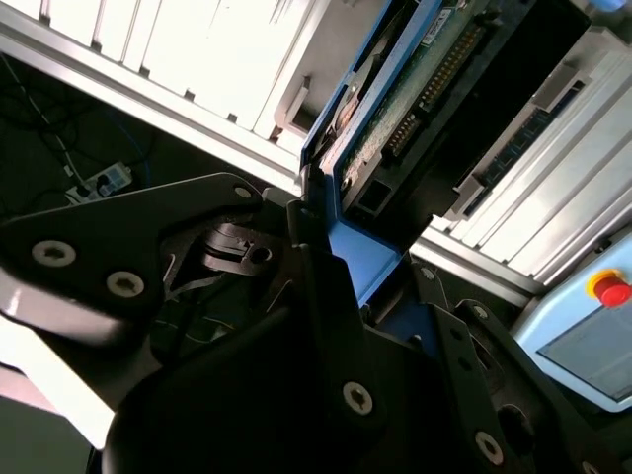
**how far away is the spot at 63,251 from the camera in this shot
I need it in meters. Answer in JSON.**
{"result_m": 0.068}

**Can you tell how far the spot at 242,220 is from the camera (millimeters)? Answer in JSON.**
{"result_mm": 108}

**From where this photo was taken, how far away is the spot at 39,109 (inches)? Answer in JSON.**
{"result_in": 45.1}

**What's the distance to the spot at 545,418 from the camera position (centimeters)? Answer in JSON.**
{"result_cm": 8.9}

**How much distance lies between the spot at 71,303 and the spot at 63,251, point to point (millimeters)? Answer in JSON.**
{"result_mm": 11}

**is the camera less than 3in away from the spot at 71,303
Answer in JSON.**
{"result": true}

